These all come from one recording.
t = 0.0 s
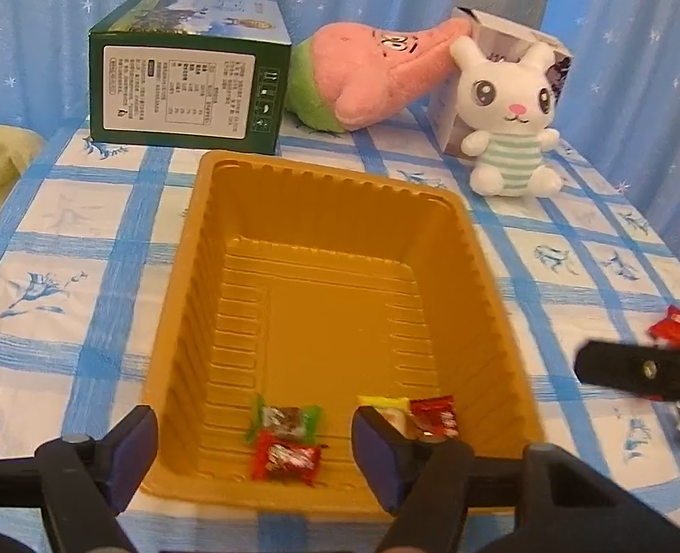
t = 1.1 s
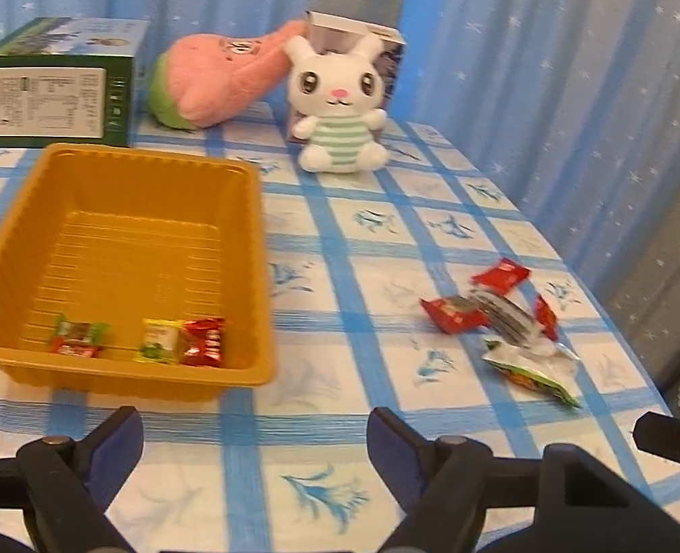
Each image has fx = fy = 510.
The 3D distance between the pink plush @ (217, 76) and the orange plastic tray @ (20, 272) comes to 0.40 meters.
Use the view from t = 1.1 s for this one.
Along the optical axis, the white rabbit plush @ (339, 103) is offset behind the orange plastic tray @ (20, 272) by 0.27 meters.
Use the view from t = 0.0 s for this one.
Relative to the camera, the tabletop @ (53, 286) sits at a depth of 0.33 meters.
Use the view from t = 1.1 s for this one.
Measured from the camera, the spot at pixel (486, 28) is 0.84 meters away.
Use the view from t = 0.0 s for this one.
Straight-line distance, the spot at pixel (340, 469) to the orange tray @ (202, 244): 0.16 meters.
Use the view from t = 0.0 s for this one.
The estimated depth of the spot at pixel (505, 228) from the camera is 0.53 meters.
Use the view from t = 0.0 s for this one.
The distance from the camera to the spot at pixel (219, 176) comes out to 0.37 meters.
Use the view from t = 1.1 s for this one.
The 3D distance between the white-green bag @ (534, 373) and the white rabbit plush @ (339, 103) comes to 0.39 meters.
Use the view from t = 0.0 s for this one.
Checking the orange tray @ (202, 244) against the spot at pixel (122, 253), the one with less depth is the orange tray @ (202, 244).
